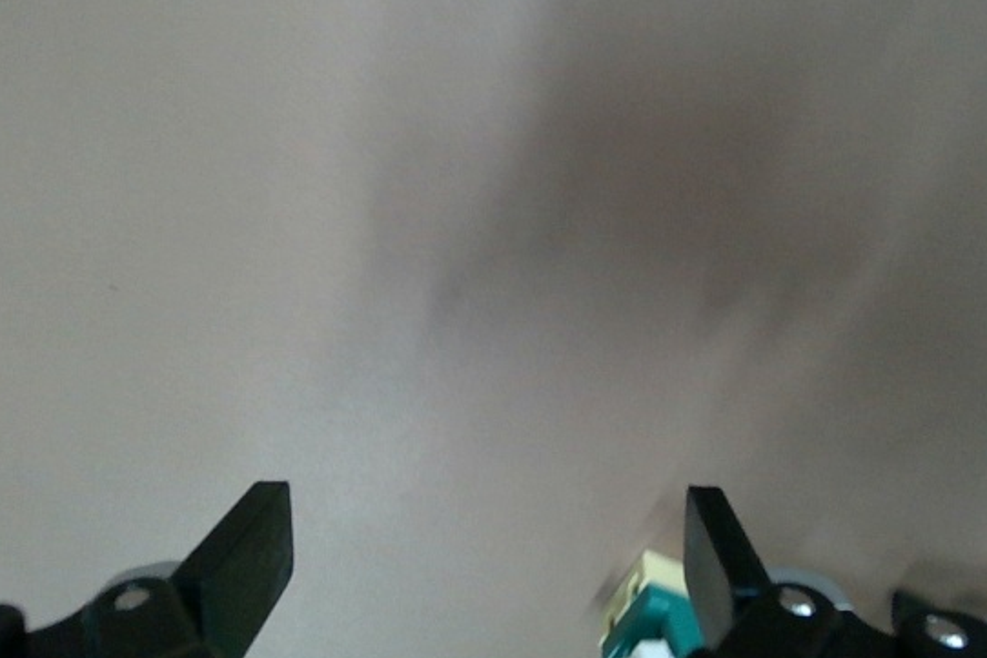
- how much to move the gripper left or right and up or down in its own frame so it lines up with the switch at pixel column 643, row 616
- 2.0 in to the right, 3.7 in down
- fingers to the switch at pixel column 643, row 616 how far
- 5.6 in
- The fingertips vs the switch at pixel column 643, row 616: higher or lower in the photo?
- higher
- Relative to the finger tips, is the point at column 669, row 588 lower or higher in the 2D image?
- lower
